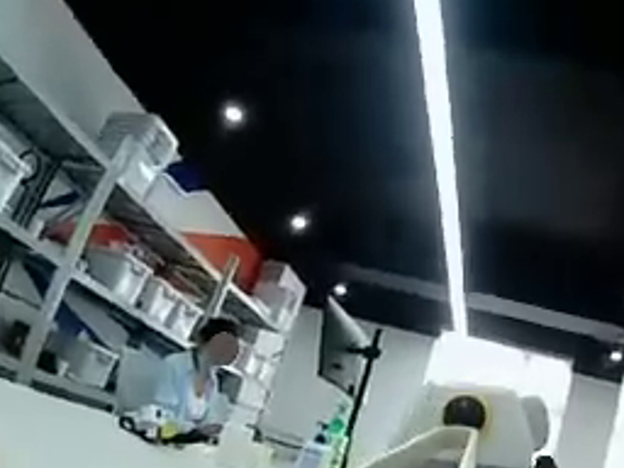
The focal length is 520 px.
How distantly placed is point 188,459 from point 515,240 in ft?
11.406

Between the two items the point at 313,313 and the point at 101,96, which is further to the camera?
the point at 313,313

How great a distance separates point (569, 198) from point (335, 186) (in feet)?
6.092

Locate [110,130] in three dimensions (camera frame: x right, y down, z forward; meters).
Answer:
(-1.274, -0.677, 3.020)

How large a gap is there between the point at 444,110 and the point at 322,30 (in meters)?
0.828

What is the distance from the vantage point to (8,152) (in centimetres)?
205.4

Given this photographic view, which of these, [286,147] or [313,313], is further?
[313,313]

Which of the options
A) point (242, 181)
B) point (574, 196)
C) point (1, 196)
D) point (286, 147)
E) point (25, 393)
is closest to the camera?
point (25, 393)

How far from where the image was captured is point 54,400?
116.6 centimetres

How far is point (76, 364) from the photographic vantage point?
272.5 centimetres

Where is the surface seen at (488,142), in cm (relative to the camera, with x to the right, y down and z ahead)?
(108.9, -60.8, 311.2)

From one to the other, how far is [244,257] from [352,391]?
287.3cm

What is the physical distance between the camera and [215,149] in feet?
14.000

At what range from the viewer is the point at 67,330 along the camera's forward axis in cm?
297.3

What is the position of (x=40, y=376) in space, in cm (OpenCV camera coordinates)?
(-147.5, 65.1, 238.1)

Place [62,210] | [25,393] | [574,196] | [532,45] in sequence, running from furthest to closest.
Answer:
[574,196]
[62,210]
[532,45]
[25,393]

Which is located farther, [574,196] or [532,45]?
[574,196]

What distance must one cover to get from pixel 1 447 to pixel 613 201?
351.9cm

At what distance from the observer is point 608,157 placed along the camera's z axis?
8.968 ft

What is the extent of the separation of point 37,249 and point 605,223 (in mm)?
3587

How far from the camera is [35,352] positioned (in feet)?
7.505

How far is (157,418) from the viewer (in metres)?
1.217

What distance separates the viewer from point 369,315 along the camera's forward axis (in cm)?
580.6
